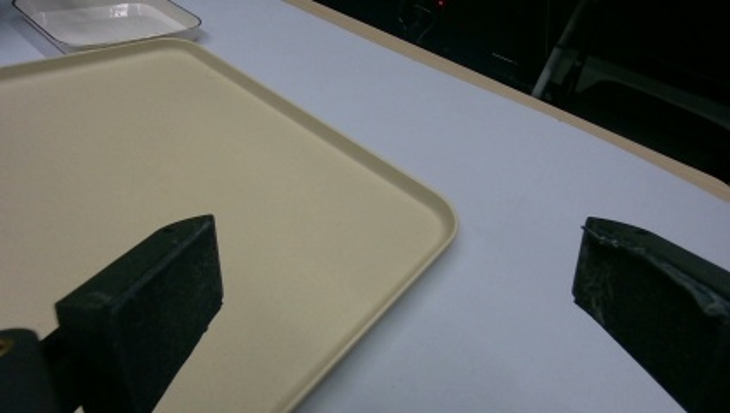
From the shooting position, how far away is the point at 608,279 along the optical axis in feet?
0.260

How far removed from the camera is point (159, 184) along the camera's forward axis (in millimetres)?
261

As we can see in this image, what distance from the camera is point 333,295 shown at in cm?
21.9

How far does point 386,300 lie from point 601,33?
132.2 cm

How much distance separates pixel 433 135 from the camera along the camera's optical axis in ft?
1.208

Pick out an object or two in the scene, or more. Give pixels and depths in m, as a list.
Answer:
- small white tray (105, 23): 0.439 m
- large beige tray (174, 145): 0.294 m

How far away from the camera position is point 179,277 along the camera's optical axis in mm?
74

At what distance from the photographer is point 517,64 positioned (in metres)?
1.746

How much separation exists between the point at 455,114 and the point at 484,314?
0.802 ft

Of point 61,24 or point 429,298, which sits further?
point 61,24

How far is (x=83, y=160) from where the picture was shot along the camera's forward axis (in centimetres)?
26.7

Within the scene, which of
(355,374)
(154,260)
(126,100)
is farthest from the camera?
(126,100)

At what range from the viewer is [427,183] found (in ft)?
1.024

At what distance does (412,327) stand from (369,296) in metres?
0.030

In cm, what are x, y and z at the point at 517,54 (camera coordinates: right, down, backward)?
(70.9, -70.4, -172.7)

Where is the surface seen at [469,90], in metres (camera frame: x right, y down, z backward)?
(0.127, -0.141, -0.454)

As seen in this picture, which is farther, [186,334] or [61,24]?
[61,24]

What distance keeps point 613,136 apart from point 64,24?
652mm
